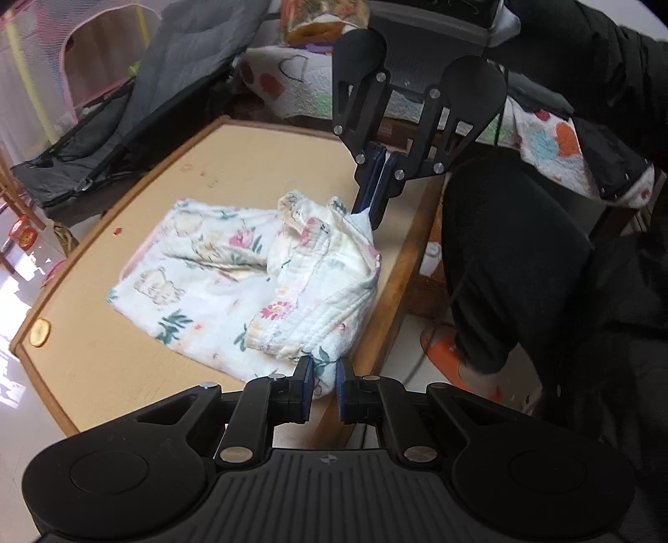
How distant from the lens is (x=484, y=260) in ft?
1.227

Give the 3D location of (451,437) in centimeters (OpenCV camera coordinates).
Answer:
(3.2, 3.9, 7.1)

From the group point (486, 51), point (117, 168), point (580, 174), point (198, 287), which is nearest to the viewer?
point (486, 51)

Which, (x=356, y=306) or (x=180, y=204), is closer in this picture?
(x=356, y=306)

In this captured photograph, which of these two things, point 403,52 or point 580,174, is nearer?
point 403,52

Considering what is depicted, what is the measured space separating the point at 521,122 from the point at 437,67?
777mm

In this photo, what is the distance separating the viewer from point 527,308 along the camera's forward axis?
34.2 centimetres

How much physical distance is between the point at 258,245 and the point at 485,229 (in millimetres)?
291

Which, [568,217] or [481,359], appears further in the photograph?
[481,359]

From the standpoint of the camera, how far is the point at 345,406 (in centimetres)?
10.5

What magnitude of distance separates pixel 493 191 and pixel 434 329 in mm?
410

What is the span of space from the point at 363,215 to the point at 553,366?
1.074 ft

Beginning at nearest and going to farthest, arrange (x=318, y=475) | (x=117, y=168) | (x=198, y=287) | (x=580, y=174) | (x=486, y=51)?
(x=318, y=475), (x=486, y=51), (x=198, y=287), (x=117, y=168), (x=580, y=174)

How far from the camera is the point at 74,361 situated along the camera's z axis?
0.231 m

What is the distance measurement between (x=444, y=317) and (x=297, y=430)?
0.605 meters

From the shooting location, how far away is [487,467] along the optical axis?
0.050 metres

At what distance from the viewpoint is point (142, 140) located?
47.5 cm

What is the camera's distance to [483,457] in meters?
0.053

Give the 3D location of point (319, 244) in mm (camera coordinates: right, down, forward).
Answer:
(-6, -25, 176)

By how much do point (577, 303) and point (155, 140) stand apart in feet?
2.450

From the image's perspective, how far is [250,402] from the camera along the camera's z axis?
88 mm

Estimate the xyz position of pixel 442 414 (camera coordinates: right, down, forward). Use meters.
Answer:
(0.032, 0.036, 0.081)

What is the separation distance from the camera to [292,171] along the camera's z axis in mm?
370
